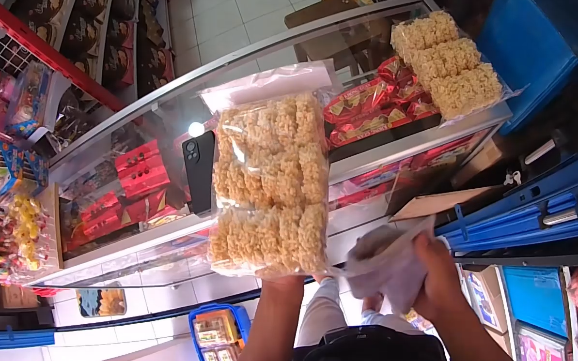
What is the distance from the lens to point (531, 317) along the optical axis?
65.5 centimetres

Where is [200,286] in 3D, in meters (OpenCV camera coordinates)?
(-0.544, 0.645, 1.675)

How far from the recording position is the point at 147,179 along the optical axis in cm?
63.9

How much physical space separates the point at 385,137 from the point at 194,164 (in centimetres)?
37.8

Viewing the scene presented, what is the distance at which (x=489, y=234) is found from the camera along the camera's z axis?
34.32 inches

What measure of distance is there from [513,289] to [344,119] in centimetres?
87.7

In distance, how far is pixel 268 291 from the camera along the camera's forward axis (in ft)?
1.256

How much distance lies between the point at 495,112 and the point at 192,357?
1693 millimetres

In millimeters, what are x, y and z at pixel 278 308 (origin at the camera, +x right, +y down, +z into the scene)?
(-15, 169, 370)

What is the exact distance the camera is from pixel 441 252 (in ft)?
0.974

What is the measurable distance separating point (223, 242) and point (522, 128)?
2.400 feet

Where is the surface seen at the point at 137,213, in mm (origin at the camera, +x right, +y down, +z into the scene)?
(-348, 75, 620)

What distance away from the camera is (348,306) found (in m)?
1.546

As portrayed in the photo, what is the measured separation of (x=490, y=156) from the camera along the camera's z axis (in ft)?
2.195

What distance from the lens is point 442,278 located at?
0.290 m

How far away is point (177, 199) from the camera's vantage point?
656 mm
